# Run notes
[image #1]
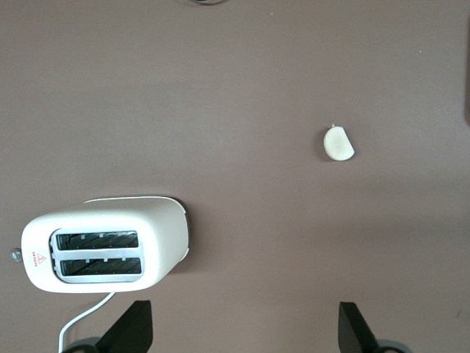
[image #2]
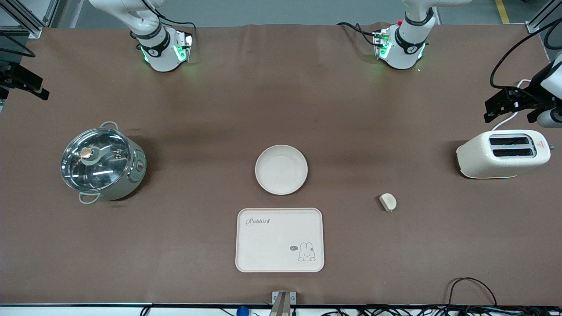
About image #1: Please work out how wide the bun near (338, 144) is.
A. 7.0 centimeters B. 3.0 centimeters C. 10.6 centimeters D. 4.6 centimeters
D. 4.6 centimeters
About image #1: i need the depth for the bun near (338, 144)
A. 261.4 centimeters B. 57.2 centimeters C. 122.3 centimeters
B. 57.2 centimeters
